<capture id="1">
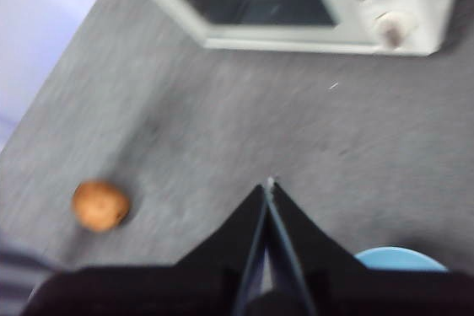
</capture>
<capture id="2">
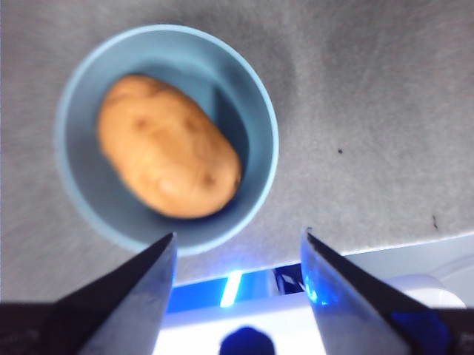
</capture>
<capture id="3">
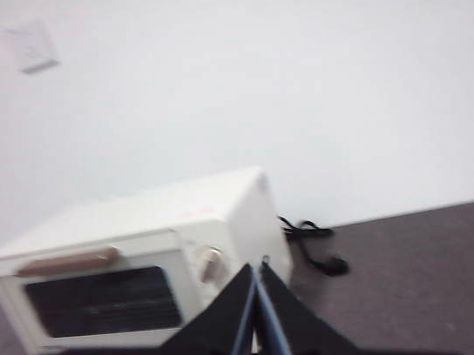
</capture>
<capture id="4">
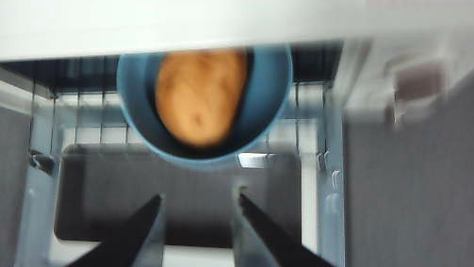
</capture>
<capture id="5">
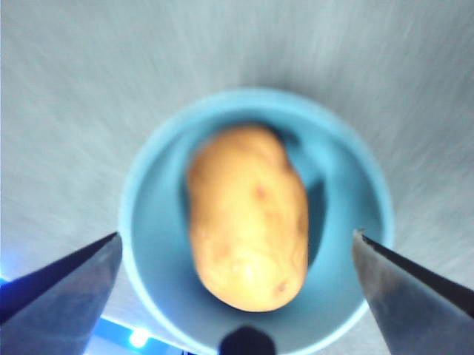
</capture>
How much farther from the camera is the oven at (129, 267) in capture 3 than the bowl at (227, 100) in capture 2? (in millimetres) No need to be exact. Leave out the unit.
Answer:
260
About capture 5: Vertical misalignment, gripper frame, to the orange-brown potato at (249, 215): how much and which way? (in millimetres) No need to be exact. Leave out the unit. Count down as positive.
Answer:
-4
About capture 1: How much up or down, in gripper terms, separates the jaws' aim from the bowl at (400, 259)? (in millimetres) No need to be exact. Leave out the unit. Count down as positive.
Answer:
+157
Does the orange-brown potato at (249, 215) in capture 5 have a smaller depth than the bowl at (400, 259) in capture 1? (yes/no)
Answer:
Yes.
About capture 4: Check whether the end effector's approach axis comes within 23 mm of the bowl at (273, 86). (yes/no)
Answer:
No.
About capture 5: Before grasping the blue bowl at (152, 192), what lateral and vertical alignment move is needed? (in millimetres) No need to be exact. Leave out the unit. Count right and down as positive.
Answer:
[-46, -3]
